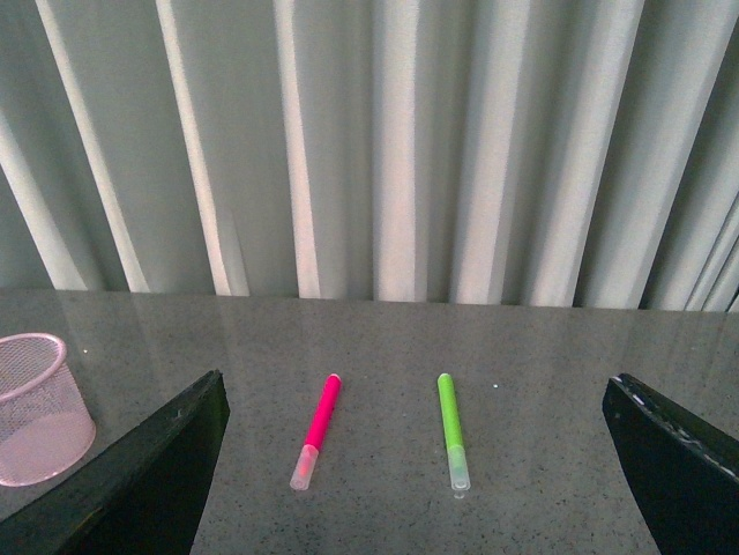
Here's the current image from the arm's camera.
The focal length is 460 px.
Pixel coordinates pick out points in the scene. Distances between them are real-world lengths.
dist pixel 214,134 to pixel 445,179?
Roughly 29.4 cm in a straight line.

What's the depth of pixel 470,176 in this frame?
Estimated at 57.4 cm.

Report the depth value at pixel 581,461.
About 40.7 cm from the camera.

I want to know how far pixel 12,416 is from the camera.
Close to 34.9 cm.

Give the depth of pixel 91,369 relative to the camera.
Pixel 91,369 sits about 53.0 cm away.

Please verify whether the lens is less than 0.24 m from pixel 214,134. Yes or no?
No

